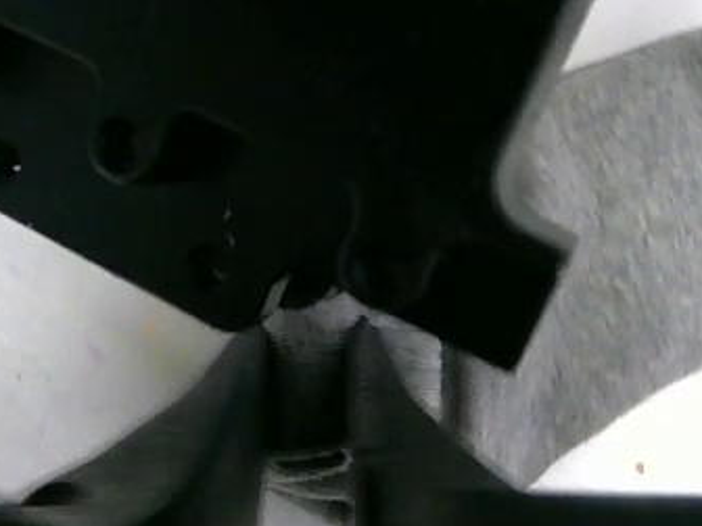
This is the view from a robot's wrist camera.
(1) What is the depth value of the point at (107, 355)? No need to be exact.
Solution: The point at (107, 355) sits about 16cm away.
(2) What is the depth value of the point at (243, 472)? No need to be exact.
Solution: The point at (243, 472) sits about 12cm away.
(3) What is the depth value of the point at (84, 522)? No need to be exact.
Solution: The point at (84, 522) sits about 6cm away.
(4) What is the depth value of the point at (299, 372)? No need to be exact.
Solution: The point at (299, 372) sits about 15cm away.
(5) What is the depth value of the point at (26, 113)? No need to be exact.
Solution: The point at (26, 113) sits about 7cm away.
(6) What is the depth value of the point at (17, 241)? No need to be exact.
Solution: The point at (17, 241) sits about 15cm away.
